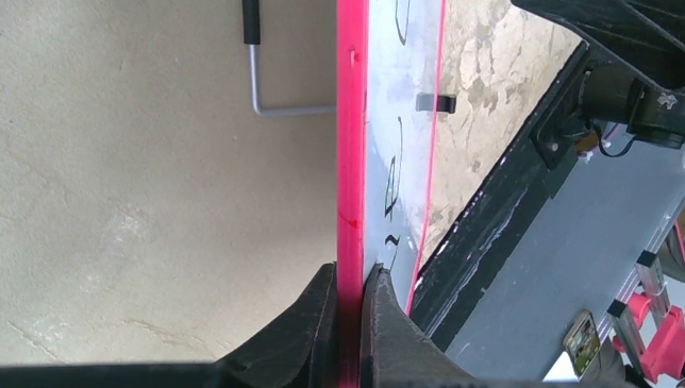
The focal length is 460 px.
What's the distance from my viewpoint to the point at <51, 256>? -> around 26.1 cm
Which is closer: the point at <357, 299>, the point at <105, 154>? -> the point at <357, 299>
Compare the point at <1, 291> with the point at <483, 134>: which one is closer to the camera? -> the point at <1, 291>
